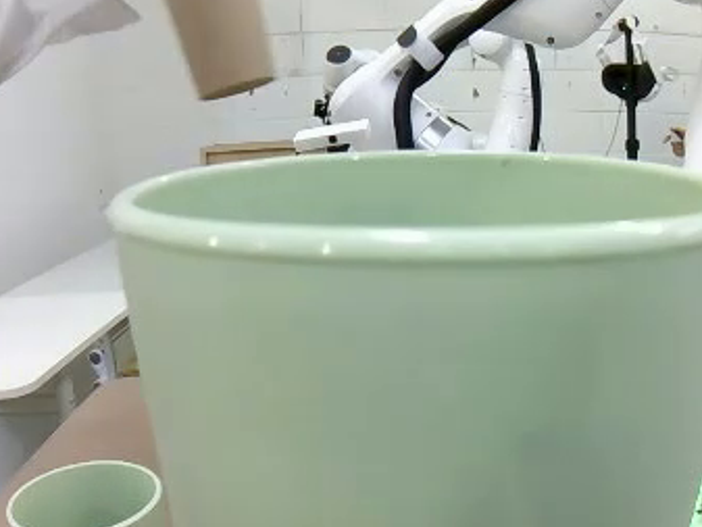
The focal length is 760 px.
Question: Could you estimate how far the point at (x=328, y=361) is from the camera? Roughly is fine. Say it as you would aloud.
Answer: six centimetres

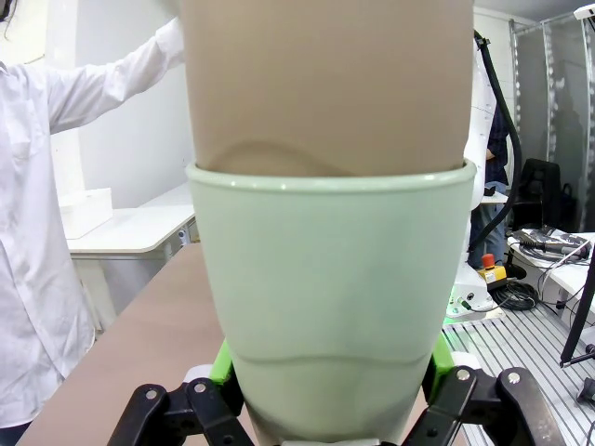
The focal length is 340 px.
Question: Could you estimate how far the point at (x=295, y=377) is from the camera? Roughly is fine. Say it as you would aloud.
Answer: eight centimetres

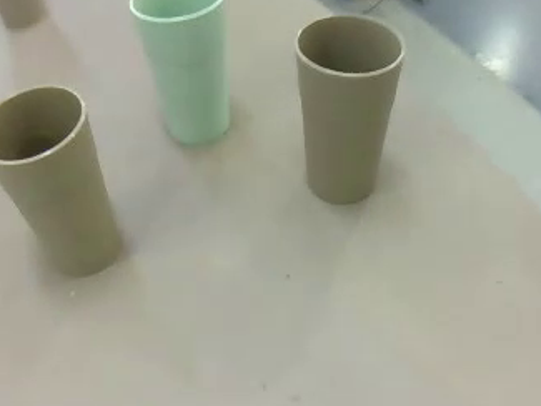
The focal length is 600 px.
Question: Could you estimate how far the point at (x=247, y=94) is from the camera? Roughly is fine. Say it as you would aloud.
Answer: sixty-seven centimetres

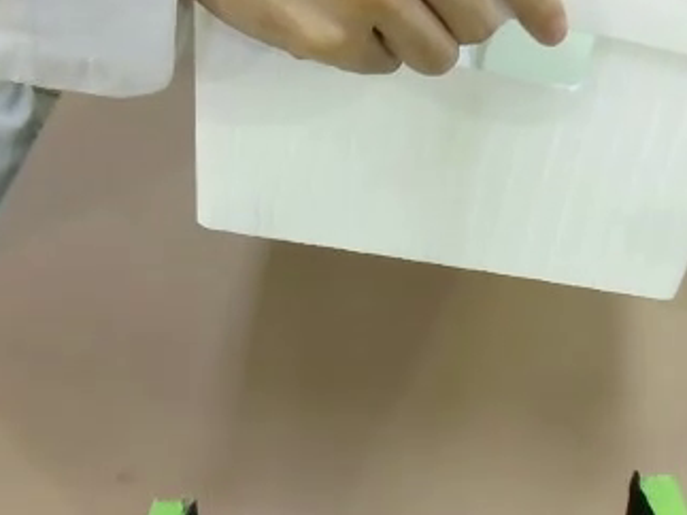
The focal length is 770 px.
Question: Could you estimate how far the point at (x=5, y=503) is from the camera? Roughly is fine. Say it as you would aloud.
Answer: forty-eight centimetres

